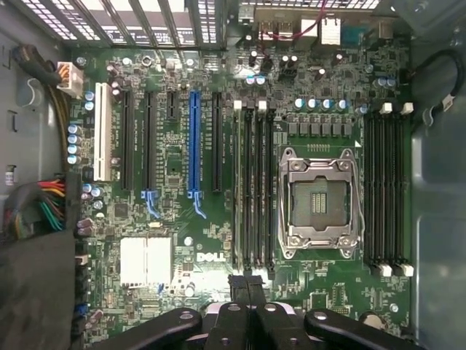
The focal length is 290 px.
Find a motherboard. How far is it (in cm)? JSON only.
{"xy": [243, 160], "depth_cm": 26.6}
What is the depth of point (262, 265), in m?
0.263
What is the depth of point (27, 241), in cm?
18.2
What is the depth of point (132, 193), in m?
0.263
